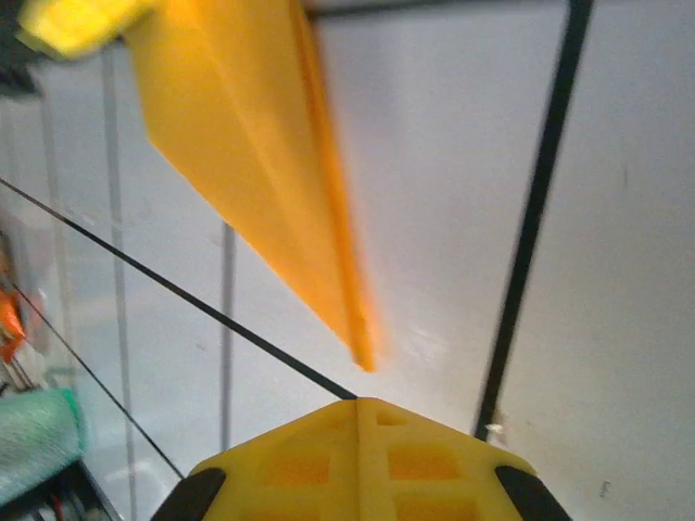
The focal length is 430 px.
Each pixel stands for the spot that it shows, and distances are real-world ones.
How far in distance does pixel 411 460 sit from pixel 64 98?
0.877ft

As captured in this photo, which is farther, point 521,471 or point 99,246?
point 99,246

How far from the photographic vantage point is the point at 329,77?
0.109 metres

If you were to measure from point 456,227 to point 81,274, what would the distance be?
0.848 ft

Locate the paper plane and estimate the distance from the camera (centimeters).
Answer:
(250,141), 13.0 centimeters

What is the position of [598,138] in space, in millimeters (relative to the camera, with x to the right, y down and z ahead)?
(43, -21, 72)

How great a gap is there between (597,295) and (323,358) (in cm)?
7.7

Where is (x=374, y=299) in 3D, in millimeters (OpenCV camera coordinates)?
(7, 9, 111)

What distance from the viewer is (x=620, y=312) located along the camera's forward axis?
7.4cm

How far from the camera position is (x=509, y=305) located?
3.42 inches

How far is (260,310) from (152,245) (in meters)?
0.078

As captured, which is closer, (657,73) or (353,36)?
(657,73)

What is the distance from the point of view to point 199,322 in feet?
0.575

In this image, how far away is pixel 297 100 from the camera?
4.51 inches

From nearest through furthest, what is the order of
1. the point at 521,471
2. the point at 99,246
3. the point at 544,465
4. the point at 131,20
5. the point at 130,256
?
the point at 521,471 → the point at 544,465 → the point at 131,20 → the point at 130,256 → the point at 99,246

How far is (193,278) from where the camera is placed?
172 millimetres

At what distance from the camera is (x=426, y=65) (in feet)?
0.296

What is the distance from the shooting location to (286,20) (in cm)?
11.2
